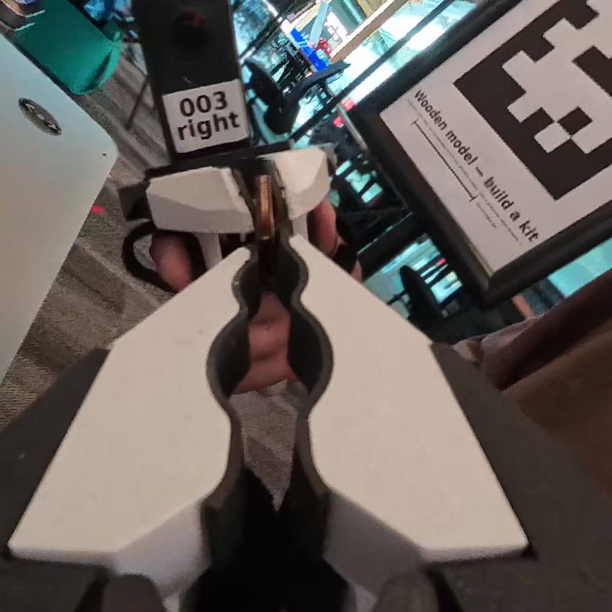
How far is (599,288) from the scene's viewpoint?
0.353 metres

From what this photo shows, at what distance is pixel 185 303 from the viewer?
10.6cm

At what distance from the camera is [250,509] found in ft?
0.711

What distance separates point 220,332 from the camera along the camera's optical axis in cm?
9.9

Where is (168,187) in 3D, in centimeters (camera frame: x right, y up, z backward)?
(-4.5, 3.8, -16.9)

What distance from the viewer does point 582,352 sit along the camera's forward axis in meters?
0.309

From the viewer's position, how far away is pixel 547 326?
0.359m

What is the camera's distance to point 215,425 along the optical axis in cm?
8.0

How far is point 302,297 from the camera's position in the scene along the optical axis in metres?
0.111

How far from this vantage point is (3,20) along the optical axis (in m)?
1.176
